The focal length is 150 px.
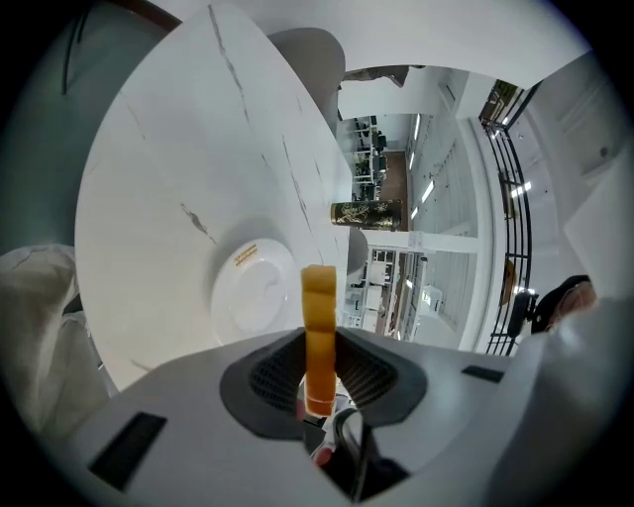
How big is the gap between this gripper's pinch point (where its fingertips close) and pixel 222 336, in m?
0.116

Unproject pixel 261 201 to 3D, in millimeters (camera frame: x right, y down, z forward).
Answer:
(-72, -65, 176)

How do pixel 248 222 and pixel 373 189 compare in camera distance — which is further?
pixel 373 189

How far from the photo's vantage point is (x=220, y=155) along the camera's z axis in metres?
0.115

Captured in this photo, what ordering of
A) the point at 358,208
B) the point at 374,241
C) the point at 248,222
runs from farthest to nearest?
the point at 374,241 > the point at 358,208 > the point at 248,222

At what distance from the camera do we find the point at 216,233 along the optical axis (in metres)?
0.126

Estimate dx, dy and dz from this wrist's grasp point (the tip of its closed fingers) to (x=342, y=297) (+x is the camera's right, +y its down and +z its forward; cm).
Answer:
(9.5, 13.6, 50.9)

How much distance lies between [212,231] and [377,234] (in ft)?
7.142

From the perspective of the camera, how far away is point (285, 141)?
0.663 feet

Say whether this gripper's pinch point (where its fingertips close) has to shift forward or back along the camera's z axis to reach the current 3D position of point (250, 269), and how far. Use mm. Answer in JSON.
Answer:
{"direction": "forward", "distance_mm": 55}

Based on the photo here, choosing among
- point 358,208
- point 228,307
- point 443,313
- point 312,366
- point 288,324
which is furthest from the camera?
point 443,313

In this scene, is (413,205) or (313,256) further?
(413,205)

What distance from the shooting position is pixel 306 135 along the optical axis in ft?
0.835

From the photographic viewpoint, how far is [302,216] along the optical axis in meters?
0.275

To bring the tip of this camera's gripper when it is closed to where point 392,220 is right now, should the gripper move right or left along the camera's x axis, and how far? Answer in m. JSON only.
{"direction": "right", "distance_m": 0.176}

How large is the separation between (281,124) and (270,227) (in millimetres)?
165

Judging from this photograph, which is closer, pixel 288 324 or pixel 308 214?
pixel 288 324

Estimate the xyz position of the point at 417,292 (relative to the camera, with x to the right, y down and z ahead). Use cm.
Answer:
(157.2, 62.5, 208.2)

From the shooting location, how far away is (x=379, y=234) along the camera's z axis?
6.728 feet

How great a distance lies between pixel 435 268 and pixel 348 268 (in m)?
3.932

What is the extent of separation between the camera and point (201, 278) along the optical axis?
11.4 cm

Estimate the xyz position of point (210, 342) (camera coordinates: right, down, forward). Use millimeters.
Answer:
(-107, 89, 118)

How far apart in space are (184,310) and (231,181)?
0.130 meters

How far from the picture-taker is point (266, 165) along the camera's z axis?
0.577 ft

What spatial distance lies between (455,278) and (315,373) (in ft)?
12.053

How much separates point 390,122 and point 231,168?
620.6cm

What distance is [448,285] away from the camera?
2679mm
